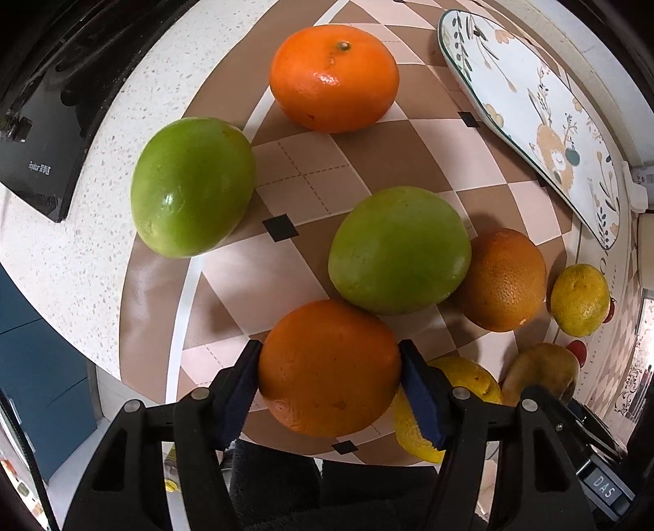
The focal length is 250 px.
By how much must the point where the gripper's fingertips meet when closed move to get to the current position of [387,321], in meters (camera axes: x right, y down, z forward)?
(0.033, -0.010, 0.005)

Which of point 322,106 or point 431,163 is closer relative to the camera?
point 322,106

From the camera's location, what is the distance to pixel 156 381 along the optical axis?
4.96 inches

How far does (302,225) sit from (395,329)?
0.076m

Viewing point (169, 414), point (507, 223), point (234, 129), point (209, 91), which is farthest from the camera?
point (507, 223)

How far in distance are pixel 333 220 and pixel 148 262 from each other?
0.358 feet

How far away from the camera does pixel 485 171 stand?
0.434 feet

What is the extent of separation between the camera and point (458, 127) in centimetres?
12.7

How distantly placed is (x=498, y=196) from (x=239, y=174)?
6.23 inches

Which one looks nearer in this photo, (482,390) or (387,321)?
(482,390)

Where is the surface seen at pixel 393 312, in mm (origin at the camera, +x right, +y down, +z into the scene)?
(26, 14, 97)

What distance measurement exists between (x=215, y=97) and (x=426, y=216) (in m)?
0.138

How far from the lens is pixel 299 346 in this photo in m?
0.093

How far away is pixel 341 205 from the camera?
0.126 meters

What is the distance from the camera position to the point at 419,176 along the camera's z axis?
0.129 metres

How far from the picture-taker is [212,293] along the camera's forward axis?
12.5 cm

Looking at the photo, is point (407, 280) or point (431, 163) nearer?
point (407, 280)

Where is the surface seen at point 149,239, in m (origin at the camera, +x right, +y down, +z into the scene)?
(-0.071, -0.015, 0.081)

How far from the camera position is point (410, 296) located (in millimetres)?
89

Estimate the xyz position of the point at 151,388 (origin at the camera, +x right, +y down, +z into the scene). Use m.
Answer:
(-0.121, 0.075, 0.126)

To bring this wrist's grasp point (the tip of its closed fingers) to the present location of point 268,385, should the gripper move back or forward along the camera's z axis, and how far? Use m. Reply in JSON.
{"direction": "back", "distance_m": 0.036}

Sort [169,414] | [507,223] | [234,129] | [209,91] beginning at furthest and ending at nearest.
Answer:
[507,223] > [209,91] > [234,129] > [169,414]

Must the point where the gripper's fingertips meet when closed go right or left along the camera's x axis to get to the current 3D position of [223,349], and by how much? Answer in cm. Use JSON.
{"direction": "left", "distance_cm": 5.9}

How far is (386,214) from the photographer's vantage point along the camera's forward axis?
0.276ft

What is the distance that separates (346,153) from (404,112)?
4.9 cm

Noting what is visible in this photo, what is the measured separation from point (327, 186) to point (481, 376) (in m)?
0.125

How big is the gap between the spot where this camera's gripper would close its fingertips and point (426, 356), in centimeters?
6.3
